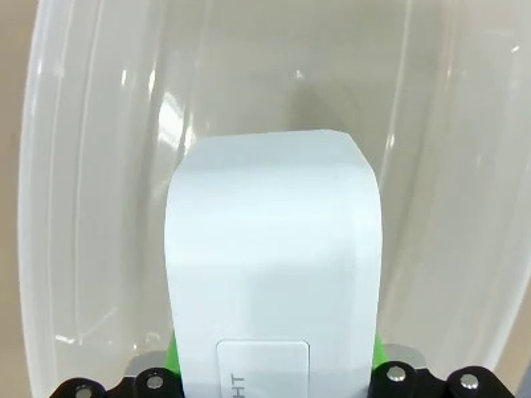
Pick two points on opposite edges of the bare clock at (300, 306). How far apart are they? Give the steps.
Real size ≈ 4.2 cm
Opposite edges: (171, 309), (376, 305)
Size in the image = √((376 − 171)² + (309 − 305)²) = 205 px
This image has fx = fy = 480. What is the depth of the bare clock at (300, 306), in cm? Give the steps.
Depth = focal length × real size / size in the image = 480 × 4.2 / 205 = 9.8 cm
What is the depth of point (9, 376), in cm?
32.1
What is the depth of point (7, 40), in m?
0.265
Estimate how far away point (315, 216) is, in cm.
9.1
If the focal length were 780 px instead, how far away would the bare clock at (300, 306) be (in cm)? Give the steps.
Depth = focal length × real size / size in the image = 780 × 4.2 / 205 = 16.0 cm
